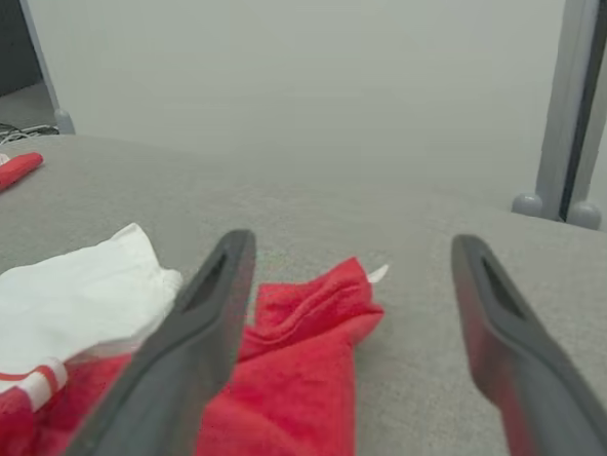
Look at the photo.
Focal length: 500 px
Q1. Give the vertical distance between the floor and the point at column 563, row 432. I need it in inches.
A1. Roughly 4.9 inches.

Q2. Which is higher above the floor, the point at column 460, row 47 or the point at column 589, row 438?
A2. The point at column 589, row 438.

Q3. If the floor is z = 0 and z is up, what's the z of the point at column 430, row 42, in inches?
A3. Roughly 3.0 inches.

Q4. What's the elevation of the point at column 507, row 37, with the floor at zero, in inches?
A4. Roughly 3.4 inches.

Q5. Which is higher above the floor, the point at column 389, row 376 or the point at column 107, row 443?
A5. The point at column 107, row 443.

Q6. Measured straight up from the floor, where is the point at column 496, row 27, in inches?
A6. Roughly 3.9 inches.

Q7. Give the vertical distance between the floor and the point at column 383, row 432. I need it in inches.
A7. Roughly 0.0 inches.

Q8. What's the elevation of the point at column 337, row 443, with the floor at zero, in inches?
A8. Roughly 1.4 inches.

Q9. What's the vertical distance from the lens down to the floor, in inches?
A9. Roughly 7.2 inches.

